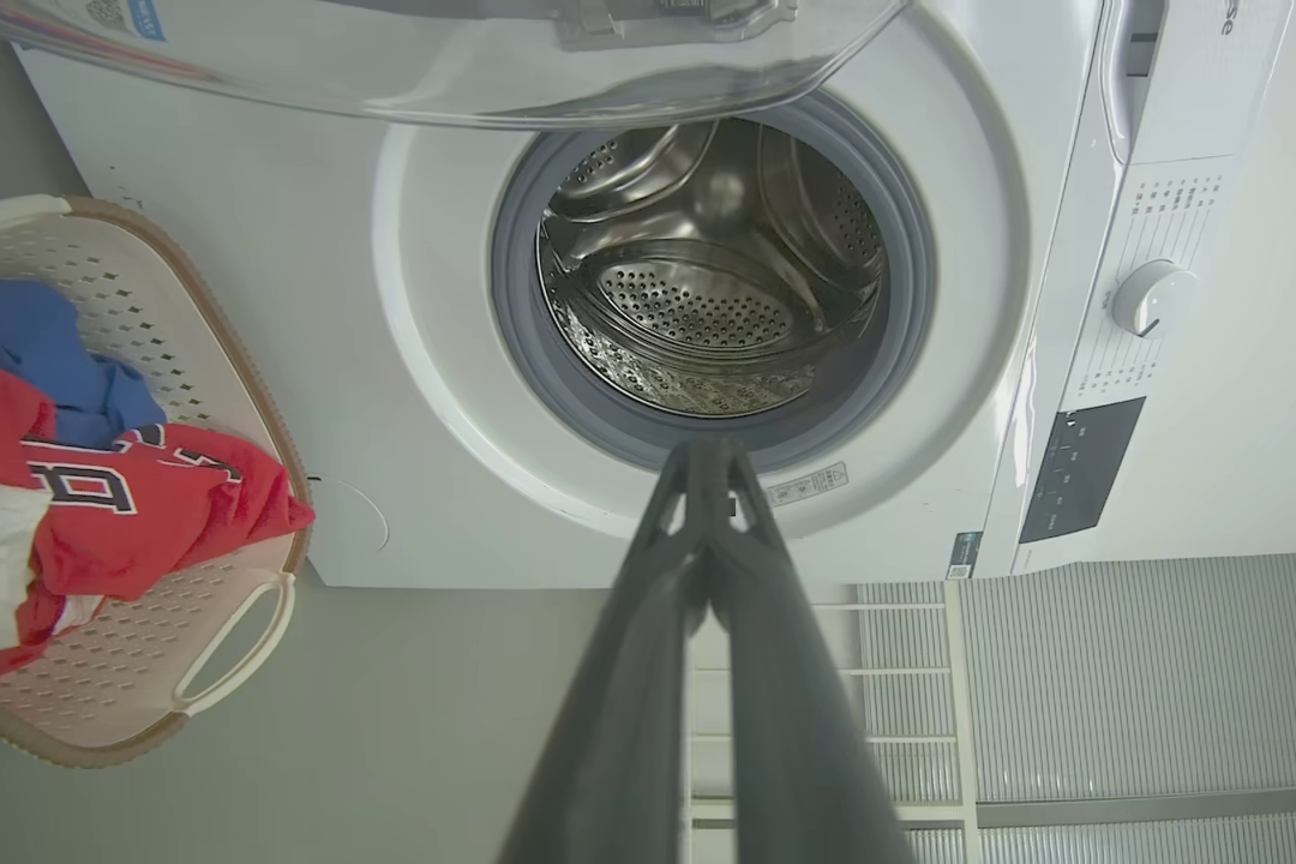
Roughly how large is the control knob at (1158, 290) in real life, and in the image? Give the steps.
Actual size ≈ 5.6 cm
Opposite edges: (1132, 332), (1175, 264)
Apparent size = √((1175 - 1132)² + (332 - 264)²) = 80 px
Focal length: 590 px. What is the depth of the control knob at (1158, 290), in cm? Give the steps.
Depth = focal length · actual size / apparent size = 590 · 5.6 / 80 = 41.3 cm
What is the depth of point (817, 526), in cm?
58.0
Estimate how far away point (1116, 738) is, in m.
1.453
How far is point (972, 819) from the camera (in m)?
1.522
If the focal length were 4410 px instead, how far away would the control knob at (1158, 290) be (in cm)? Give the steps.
Depth = focal length · actual size / apparent size = 4410 · 5.6 / 80 = 308.7 cm
